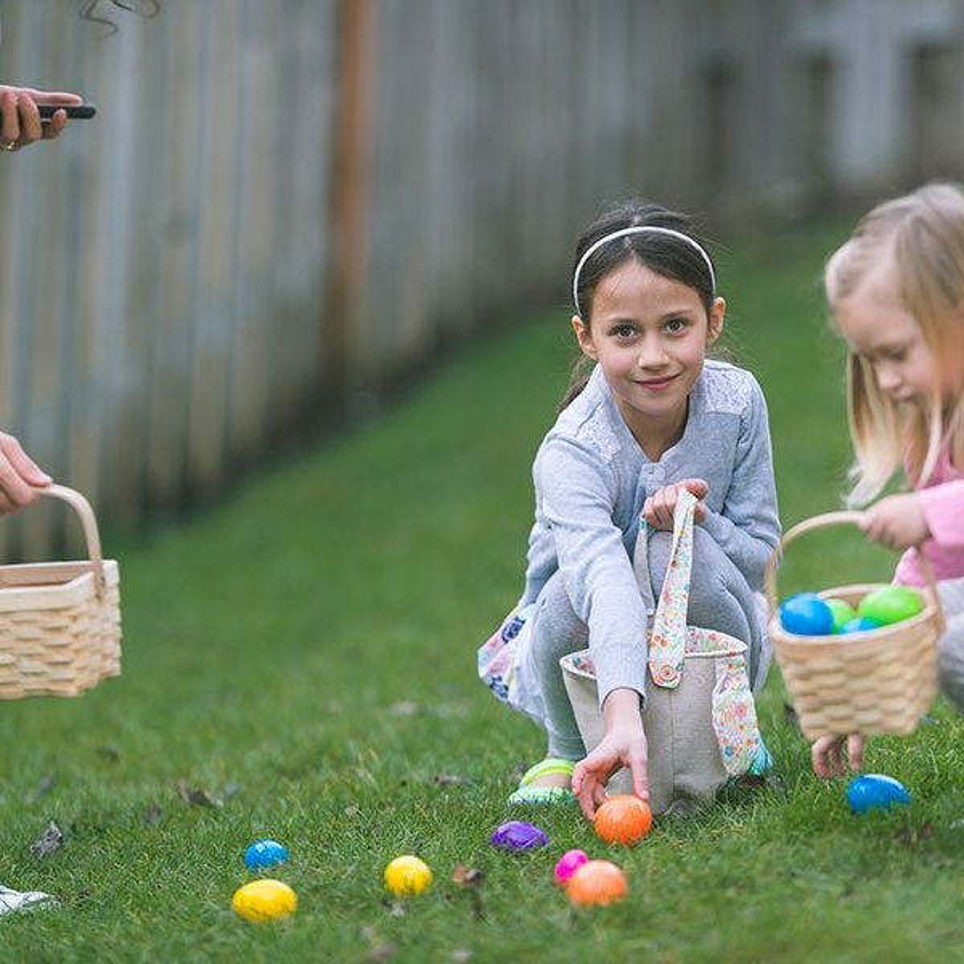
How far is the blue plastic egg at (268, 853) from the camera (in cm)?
627.5
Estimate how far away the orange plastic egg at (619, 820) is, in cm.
593.2
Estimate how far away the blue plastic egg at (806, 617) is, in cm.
549.6
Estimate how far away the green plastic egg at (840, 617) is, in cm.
561.0
